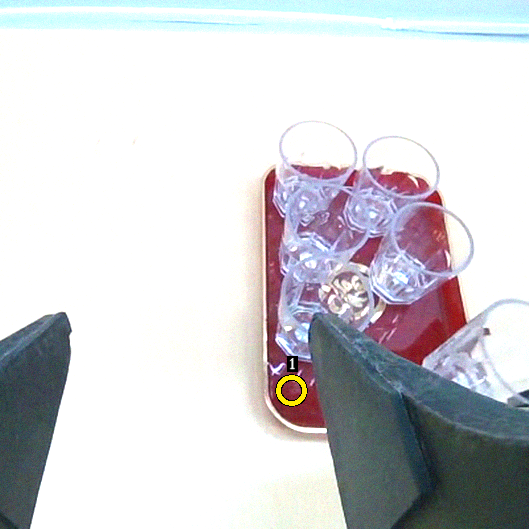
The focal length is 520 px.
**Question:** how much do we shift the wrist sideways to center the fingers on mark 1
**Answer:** 6.6cm to the right or so.

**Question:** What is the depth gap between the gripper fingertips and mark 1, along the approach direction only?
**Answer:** Around 8.7cm to go.

